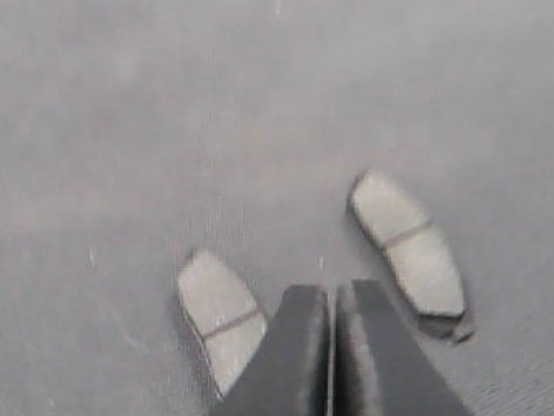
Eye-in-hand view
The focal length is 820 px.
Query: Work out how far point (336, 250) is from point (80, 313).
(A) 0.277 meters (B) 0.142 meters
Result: B
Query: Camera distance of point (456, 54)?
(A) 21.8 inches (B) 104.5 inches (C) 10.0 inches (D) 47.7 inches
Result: A
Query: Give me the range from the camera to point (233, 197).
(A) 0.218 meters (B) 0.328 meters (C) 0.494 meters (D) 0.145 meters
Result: C
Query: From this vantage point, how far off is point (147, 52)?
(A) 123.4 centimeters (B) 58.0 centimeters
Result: B
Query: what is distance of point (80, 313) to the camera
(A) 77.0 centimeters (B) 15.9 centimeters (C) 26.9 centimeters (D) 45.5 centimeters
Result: D
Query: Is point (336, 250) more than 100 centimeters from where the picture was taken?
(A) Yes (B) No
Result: B
